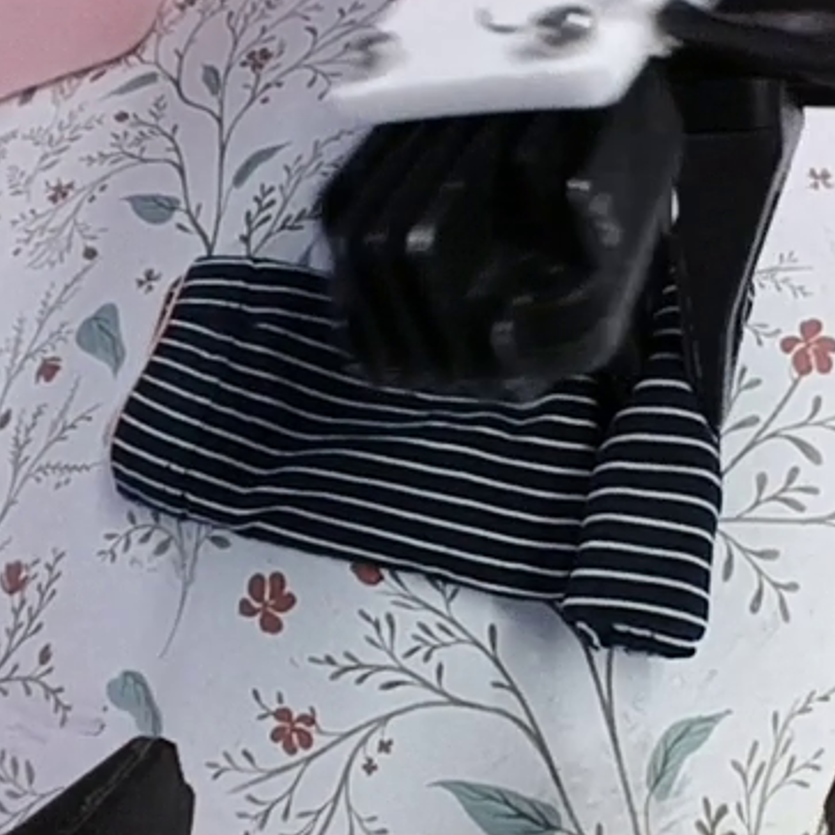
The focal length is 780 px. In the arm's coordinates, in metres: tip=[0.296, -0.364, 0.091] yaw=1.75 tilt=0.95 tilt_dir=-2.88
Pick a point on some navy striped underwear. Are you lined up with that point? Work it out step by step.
Navy striped underwear: pixel (573, 500)
Going straight down, the gripper lands at: (555, 790)
Gap right in the picture ≈ 0.007 m
Gap up in the picture ≈ 0.071 m
Picture right, in the arm's axes = (cos(yaw), sin(yaw)) = (cos(1.75), sin(1.75)) = (-0.178, 0.984)
Picture up, in the arm's axes = (-sin(yaw), cos(yaw)) = (-0.984, -0.178)
Move = gap right · picture right + gap up · picture up = 0.007 · (-0.178, 0.984) + 0.071 · (-0.984, -0.178) = (-0.071, -0.006) m
New position = tip + move = (0.296, -0.364) + (-0.071, -0.006) = (0.225, -0.370) m
Length of the move = √((-0.071)² + (-0.006)²) = 0.071 m
Lined up (within 0.02 m)? 0.071 ≥ 0.02, so no
